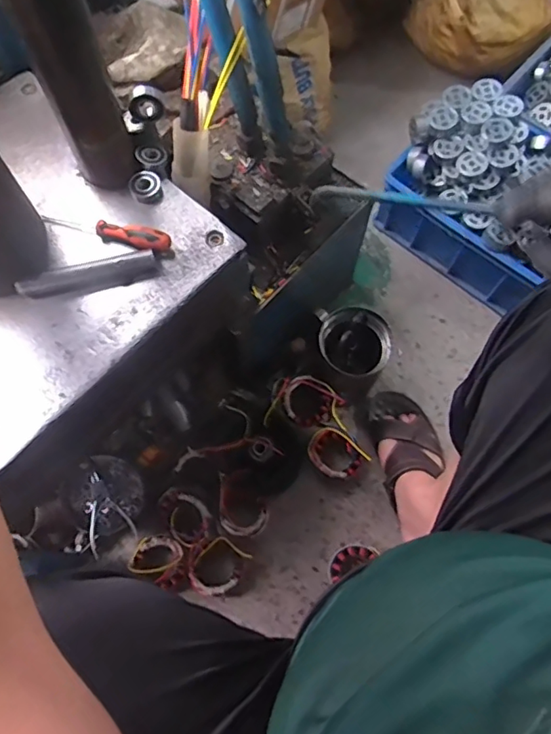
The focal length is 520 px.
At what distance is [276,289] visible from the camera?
30.51 inches

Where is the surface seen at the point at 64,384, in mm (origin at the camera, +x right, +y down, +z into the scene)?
(-208, 17, 517)

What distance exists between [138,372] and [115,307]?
34.7cm

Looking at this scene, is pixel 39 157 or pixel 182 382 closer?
pixel 39 157

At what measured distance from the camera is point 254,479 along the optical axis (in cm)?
89.7

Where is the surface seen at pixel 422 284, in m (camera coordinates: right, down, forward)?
(0.303, -0.170, 1.082)

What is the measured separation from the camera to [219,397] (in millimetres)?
913

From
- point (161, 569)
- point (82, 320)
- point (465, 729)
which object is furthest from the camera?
point (161, 569)

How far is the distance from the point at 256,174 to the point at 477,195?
469 mm

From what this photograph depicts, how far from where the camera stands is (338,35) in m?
1.330

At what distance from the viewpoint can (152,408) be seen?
950mm

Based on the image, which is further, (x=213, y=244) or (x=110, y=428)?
(x=110, y=428)

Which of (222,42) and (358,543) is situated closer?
(222,42)

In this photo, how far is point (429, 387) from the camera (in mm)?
1003

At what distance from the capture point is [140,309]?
550 millimetres

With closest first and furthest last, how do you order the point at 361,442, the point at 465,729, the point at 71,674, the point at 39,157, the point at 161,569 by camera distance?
the point at 71,674
the point at 465,729
the point at 39,157
the point at 161,569
the point at 361,442

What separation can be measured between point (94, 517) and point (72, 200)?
493 mm

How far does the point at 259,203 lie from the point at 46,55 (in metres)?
0.305

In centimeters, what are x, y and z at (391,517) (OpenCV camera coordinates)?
(20.0, 26.0, 90.7)

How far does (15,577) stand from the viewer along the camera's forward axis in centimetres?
24.6

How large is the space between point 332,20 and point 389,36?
6.10 inches

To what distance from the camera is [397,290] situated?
42.38 inches

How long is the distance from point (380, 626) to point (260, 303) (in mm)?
478
